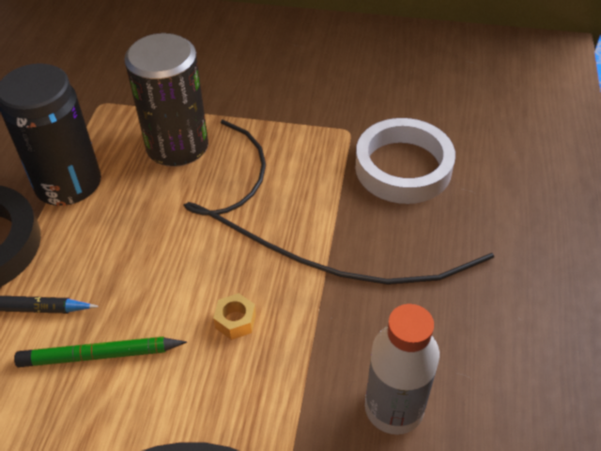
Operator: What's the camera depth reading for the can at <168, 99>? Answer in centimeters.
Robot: About 67.9 cm from the camera.
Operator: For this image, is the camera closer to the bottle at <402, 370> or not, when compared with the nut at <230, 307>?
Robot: Yes
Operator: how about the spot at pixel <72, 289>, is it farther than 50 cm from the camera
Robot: Yes
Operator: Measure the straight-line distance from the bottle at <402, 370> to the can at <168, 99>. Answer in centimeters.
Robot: Roughly 34.2 cm in a straight line.
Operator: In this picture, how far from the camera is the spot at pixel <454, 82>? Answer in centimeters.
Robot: 83.9 cm, roughly.
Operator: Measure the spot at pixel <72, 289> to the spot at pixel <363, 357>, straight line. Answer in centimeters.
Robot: Somewhere around 26.6 cm.
